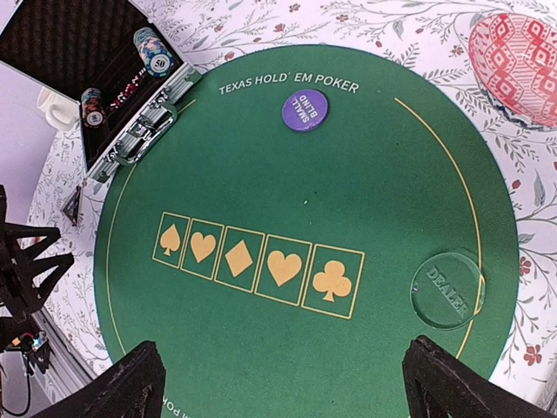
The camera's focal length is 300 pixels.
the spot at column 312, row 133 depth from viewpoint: 27 cm
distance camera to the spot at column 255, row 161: 29 cm
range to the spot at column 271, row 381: 23 cm
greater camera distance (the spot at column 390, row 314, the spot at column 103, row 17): the spot at column 103, row 17
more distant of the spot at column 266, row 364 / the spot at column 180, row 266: the spot at column 180, row 266
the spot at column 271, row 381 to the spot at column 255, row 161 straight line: 21 cm
